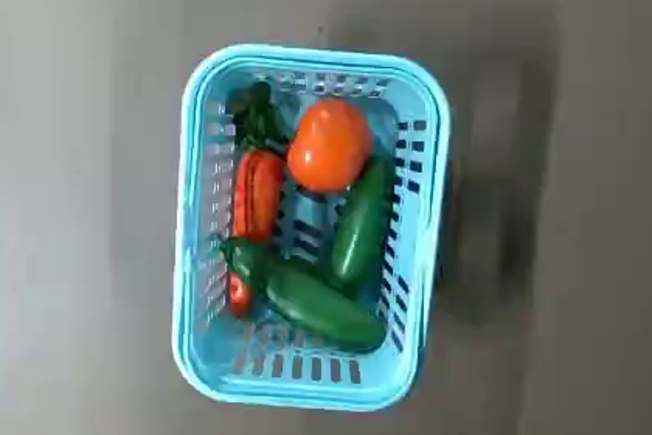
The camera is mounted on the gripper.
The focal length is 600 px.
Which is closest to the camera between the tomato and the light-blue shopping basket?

light-blue shopping basket

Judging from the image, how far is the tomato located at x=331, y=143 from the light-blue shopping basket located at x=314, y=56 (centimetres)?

9.6

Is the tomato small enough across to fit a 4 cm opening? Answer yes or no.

No.

